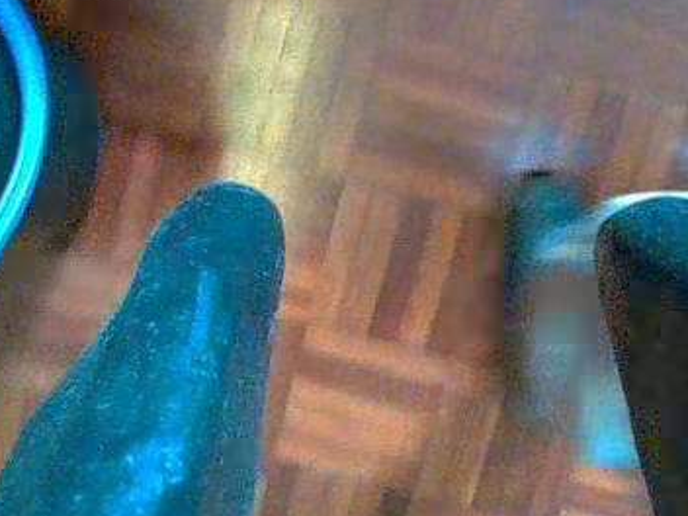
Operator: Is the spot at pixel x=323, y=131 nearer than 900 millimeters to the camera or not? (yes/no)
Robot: yes
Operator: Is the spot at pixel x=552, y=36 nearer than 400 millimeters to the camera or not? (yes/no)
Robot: no
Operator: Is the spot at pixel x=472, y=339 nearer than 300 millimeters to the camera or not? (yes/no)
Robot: no
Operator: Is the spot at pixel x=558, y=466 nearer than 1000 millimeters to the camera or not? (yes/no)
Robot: yes
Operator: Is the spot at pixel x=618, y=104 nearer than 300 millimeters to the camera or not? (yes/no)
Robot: no
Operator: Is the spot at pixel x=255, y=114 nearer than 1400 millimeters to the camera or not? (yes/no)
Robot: yes
